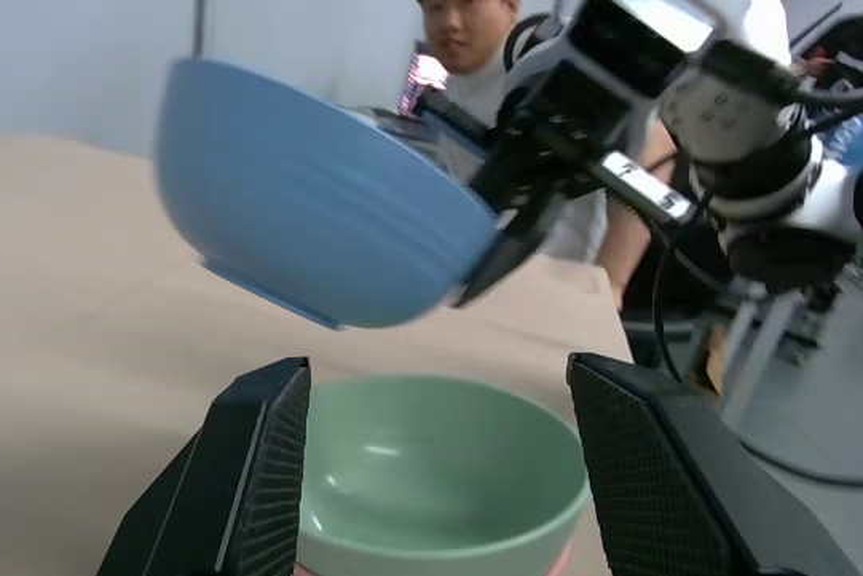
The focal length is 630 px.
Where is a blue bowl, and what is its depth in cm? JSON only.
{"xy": [310, 208], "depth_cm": 18.7}
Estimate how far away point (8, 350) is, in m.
0.37
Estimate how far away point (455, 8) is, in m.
0.96
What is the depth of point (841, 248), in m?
0.35
